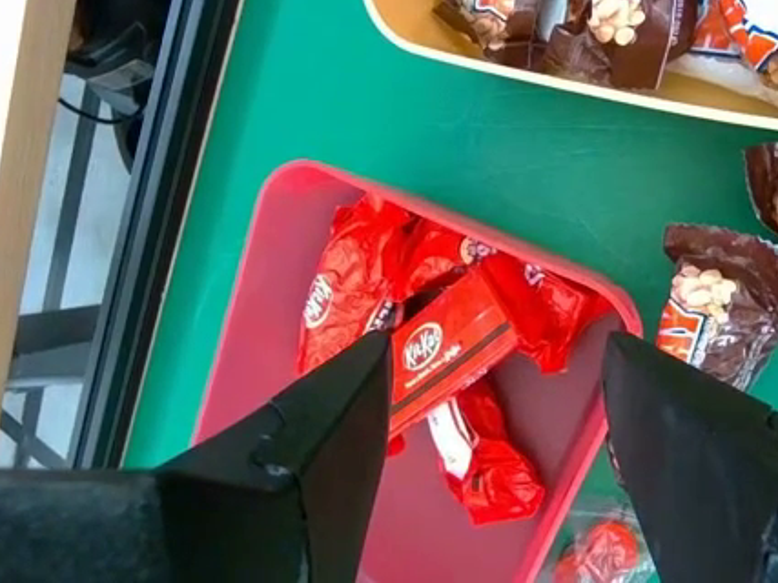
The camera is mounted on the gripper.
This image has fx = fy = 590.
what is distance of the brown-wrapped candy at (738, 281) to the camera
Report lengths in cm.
The brown-wrapped candy at (738, 281) sits about 17.5 cm away.
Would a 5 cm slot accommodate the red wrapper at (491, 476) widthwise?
Yes
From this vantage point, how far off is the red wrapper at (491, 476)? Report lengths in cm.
22.0 cm from the camera.
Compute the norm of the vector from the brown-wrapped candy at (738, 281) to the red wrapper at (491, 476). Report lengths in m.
approx 0.111 m
